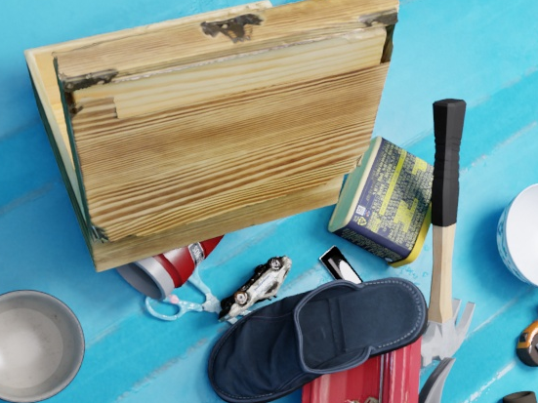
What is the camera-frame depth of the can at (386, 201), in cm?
113.5
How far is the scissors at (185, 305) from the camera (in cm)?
105.3
